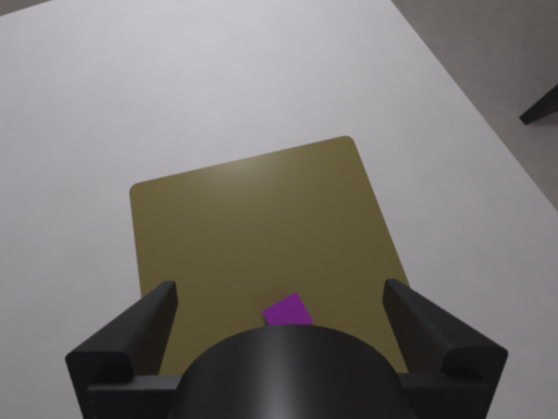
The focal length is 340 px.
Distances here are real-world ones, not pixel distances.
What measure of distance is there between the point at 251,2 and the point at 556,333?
0.73 m

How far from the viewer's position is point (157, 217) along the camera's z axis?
0.50 m

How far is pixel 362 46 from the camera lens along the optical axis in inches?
24.23

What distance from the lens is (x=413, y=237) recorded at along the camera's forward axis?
498 mm

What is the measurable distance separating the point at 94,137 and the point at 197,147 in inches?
6.84

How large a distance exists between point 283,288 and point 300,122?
10.74 inches

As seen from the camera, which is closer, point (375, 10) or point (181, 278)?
point (181, 278)

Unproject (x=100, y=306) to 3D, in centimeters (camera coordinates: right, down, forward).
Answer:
(-24.7, 13.4, 45.9)

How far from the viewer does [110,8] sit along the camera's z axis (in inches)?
25.19

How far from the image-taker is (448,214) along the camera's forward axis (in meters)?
0.51

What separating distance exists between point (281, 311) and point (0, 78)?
63.5 centimetres

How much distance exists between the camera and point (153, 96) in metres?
0.57

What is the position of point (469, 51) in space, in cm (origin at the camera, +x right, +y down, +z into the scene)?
(88.4, -73.5, 158.3)

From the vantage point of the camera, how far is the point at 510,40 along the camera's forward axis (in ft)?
5.28

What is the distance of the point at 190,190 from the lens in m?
0.52
